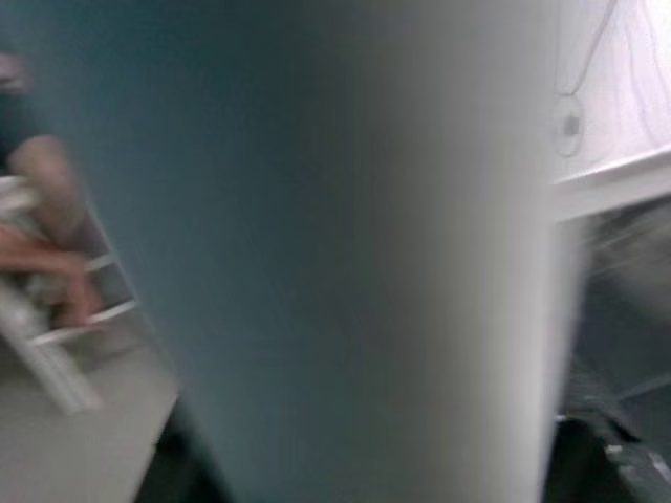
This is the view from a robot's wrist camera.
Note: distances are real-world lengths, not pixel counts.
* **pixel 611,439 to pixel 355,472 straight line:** 0.038 metres.
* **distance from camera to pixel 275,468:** 0.062 metres.
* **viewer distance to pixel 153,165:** 0.042 metres.
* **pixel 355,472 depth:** 0.061 metres.
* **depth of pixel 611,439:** 0.062 metres.
